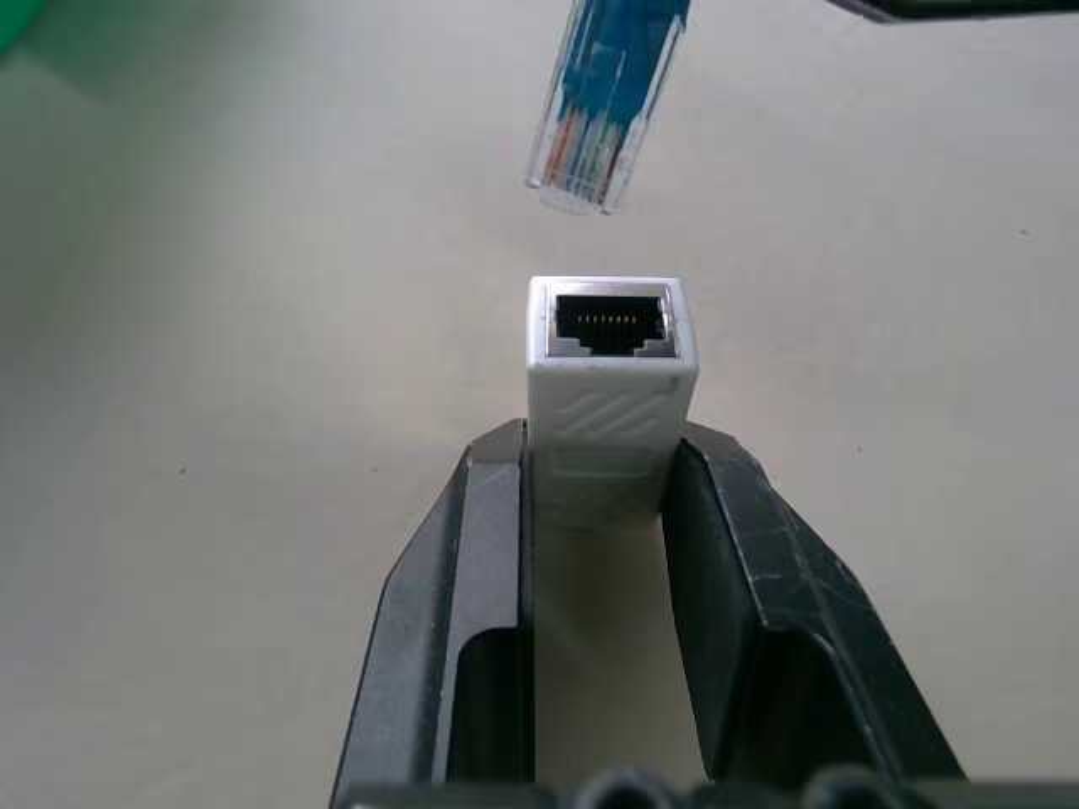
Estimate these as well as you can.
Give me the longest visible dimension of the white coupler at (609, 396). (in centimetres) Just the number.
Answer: 3.6
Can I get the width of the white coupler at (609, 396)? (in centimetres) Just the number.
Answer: 2.0
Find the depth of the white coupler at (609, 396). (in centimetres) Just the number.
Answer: 8.2
